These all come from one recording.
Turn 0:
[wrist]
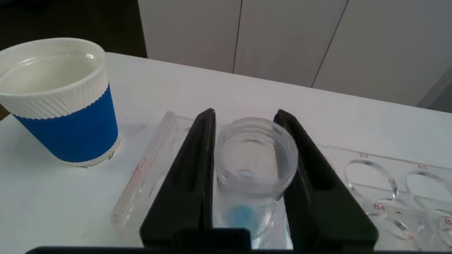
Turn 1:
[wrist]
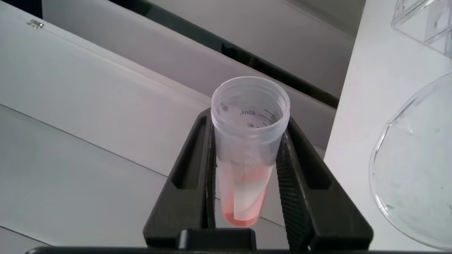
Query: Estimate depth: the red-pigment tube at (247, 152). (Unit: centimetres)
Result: 10.0 cm
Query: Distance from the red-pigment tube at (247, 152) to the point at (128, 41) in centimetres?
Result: 108.8 cm
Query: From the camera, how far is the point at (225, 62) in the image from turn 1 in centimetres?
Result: 100.1 cm
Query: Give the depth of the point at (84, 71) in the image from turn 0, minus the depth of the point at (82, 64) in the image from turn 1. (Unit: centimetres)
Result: -65.0 cm
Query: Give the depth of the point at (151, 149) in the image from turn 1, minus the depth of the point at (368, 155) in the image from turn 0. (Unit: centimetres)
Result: 74.5 cm
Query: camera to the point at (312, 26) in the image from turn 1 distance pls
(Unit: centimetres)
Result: 145.3 cm
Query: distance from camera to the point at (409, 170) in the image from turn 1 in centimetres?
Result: 21.4 cm
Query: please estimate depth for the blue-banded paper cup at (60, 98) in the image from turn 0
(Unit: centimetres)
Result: 14.4 cm
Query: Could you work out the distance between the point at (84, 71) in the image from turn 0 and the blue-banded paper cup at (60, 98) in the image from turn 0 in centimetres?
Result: 3.3 cm
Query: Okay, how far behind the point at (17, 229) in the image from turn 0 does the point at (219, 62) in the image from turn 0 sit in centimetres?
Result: 78.3 cm
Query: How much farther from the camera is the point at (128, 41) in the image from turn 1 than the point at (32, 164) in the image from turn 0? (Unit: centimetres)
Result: 82.1 cm
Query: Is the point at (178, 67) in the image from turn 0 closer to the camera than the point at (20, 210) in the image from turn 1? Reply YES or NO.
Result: YES
